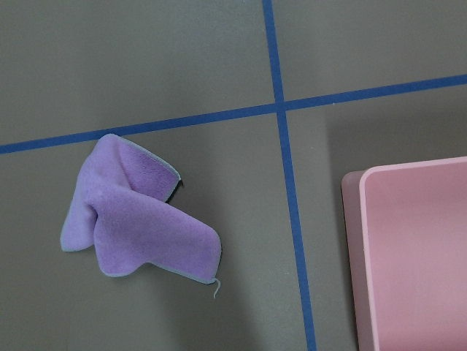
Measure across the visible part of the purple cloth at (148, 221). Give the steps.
True span ≈ 12.4 cm
Endpoints: (134, 270), (166, 162)
Span in pixels = √((166 - 134)² + (270 - 162)²) = 113 px
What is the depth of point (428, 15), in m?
0.352
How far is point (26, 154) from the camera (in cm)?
39.2
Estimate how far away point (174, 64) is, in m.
0.375
